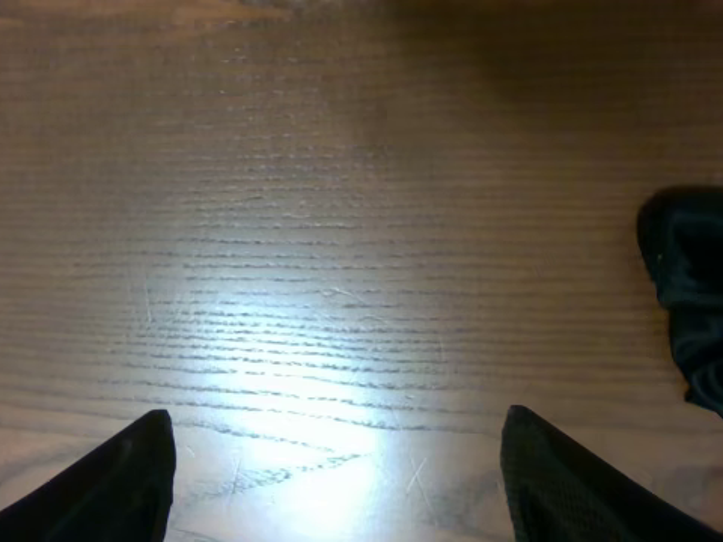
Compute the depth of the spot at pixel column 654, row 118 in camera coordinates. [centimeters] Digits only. 17.9
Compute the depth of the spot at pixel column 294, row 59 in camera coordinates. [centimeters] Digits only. 17.4
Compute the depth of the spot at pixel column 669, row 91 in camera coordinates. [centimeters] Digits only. 17.6
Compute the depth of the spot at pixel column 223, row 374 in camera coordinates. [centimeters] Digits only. 21.0
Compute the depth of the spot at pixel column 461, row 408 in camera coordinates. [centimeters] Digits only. 21.2
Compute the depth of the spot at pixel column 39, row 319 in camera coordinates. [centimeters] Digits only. 20.4
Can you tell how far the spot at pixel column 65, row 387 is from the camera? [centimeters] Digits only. 21.3
